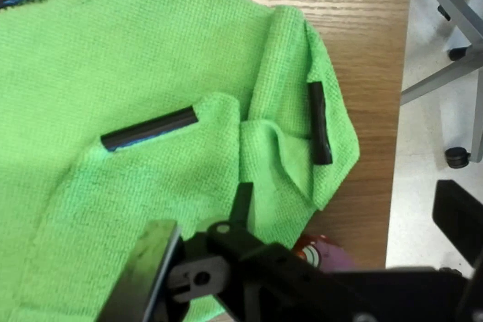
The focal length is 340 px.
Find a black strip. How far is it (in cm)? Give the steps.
Location: (127, 136)
Edges: (103, 144), (194, 114)
Apparent size = sqrt((194 - 103)^2 + (144 - 114)^2) = 96 px
Physical size ≈ 5.1 cm
Distance = focal length * physical size / apparent size = 340 * 5.1 / 96 = 18.1 cm
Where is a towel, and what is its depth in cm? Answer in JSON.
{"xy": [117, 57], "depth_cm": 18.1}
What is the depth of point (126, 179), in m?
0.190
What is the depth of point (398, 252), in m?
1.126
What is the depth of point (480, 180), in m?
1.147
